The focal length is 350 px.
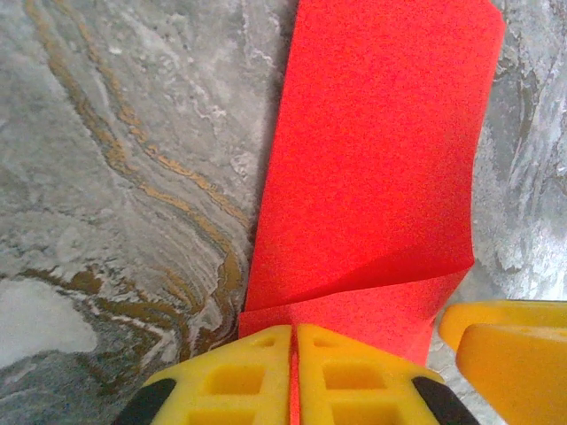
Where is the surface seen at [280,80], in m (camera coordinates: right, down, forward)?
(-0.002, -0.032, 0.083)

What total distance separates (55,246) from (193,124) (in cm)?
3.5

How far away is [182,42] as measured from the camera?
6.9 centimetres

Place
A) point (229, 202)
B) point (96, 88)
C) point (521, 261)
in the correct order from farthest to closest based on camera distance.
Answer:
point (521, 261) → point (229, 202) → point (96, 88)

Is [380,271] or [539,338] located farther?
[380,271]

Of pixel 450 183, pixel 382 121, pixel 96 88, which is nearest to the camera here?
pixel 96 88

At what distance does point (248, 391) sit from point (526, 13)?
17.6 centimetres

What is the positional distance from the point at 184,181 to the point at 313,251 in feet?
0.139

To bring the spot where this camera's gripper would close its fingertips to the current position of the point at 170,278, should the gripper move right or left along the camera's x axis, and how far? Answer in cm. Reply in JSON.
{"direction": "left", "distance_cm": 2.8}

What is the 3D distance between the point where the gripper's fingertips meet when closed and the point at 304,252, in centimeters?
2.5

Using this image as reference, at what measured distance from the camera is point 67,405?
0.231ft

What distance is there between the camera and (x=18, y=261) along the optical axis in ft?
0.198

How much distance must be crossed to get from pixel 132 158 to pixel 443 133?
0.102 meters

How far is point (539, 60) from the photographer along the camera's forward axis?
0.516 ft

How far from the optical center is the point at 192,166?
75 mm

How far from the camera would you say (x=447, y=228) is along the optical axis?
0.133m

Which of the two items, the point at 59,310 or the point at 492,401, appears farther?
the point at 492,401

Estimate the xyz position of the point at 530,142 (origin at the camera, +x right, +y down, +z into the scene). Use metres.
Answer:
(0.120, -0.035, 0.170)

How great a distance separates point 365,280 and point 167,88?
8.1 centimetres

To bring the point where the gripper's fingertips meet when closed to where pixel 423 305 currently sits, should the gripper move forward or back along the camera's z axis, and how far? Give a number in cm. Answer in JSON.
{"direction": "forward", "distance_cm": 3.3}

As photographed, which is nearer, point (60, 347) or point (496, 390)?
point (60, 347)

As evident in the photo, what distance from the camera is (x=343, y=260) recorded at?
106 millimetres

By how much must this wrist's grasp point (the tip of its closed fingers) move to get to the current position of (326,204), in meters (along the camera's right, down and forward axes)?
(0.010, -0.038, 0.006)

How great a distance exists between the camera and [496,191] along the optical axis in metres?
0.160

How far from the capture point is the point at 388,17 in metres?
0.097

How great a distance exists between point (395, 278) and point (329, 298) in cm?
3.1

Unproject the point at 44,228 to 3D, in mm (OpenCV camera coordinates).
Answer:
(-44, 3, 62)
